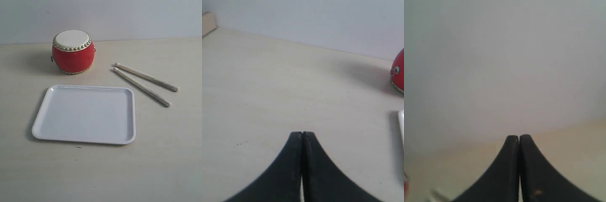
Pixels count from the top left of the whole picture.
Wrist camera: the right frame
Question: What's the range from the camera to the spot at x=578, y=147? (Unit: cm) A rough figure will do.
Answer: 65

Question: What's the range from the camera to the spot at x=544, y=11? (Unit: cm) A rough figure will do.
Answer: 47

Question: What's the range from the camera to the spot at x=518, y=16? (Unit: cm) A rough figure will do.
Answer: 48

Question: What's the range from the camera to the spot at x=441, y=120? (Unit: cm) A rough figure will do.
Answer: 62

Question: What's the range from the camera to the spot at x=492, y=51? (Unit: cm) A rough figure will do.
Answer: 52

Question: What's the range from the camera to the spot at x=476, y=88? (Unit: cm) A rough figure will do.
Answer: 57

